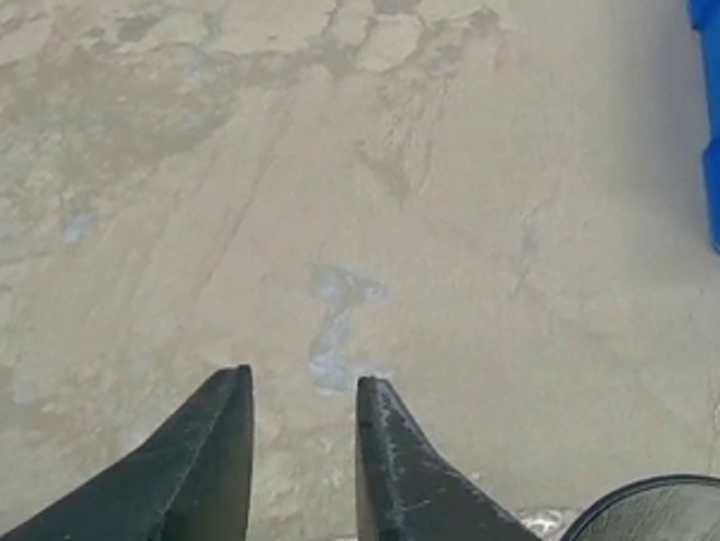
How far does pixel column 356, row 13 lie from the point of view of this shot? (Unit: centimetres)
about 45.2 cm
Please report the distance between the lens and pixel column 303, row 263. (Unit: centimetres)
about 37.9 cm
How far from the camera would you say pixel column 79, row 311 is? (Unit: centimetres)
about 36.0 cm
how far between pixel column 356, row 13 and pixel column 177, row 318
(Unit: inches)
about 7.2 in
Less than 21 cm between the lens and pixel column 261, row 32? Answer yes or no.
no
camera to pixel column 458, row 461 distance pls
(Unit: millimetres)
about 342 mm
